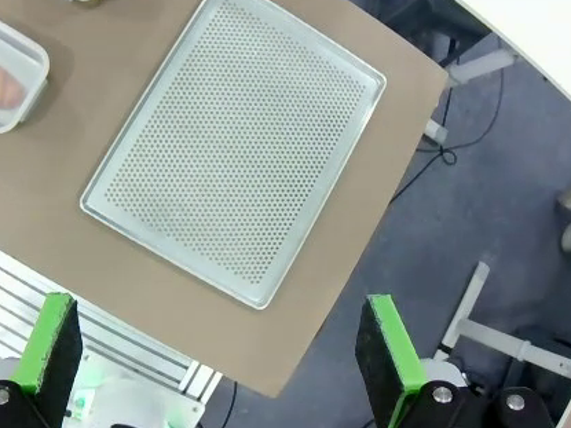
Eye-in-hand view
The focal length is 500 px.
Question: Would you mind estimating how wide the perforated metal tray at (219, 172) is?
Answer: Approx. 30.8 centimetres

